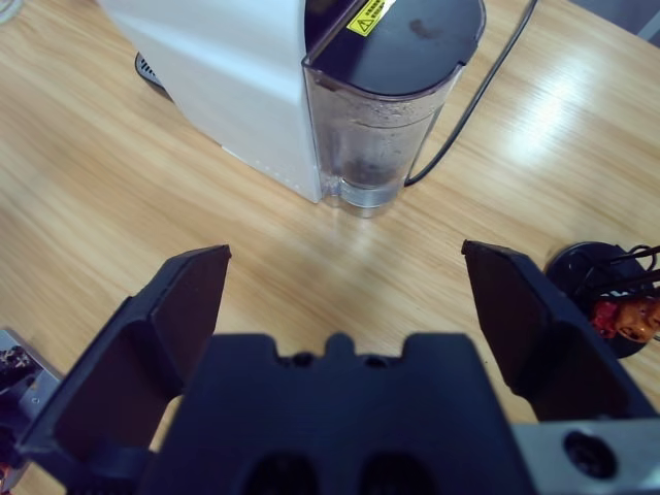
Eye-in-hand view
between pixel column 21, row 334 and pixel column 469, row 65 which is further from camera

pixel column 469, row 65

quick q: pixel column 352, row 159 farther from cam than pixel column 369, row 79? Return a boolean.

true

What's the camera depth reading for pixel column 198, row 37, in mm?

181

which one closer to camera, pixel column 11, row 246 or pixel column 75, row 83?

pixel column 11, row 246

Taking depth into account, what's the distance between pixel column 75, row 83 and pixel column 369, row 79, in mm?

403

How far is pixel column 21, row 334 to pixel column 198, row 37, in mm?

317

